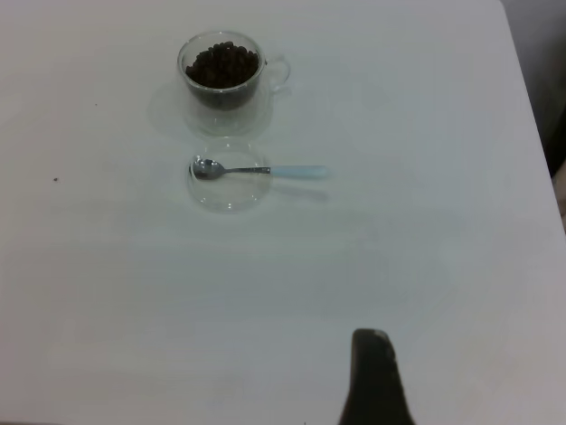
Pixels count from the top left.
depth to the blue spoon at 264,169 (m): 0.579
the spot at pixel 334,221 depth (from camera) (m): 0.546
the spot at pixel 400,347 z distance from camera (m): 0.479
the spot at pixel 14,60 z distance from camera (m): 0.663
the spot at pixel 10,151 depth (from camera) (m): 0.589
